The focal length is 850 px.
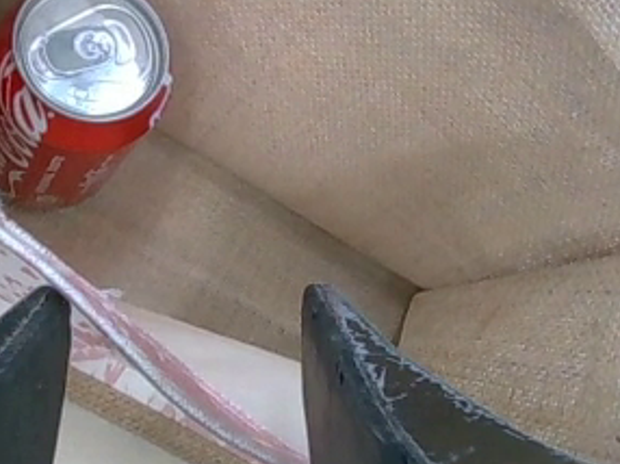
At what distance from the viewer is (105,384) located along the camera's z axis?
14.55 inches

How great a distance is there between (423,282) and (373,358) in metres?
0.304

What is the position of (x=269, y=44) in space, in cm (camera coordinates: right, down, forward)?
(-1.6, -7.5, 33.0)

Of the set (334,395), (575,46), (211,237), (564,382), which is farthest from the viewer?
(211,237)

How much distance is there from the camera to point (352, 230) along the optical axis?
1.329 feet

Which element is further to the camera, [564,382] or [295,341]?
[295,341]

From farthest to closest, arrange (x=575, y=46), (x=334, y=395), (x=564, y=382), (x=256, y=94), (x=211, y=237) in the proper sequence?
1. (x=211, y=237)
2. (x=256, y=94)
3. (x=564, y=382)
4. (x=575, y=46)
5. (x=334, y=395)

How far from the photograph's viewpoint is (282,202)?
0.416 meters

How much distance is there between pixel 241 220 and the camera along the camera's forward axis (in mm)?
411

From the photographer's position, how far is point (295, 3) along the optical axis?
1.009 ft

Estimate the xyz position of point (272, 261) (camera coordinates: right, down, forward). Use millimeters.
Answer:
(-19, 14, 414)

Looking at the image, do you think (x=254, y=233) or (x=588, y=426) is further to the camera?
(x=254, y=233)

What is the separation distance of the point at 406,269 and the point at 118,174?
143 millimetres

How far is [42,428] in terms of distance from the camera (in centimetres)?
12.4

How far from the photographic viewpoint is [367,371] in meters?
0.104

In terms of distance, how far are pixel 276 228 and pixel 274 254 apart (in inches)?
0.51

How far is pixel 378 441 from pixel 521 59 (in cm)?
22.4

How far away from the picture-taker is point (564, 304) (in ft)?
1.051

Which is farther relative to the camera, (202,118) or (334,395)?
(202,118)

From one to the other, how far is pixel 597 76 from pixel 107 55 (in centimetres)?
16.0

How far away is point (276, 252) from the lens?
16.38 inches

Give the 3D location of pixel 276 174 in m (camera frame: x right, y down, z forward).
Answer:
(-0.016, -0.027, 0.393)

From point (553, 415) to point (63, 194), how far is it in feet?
0.659
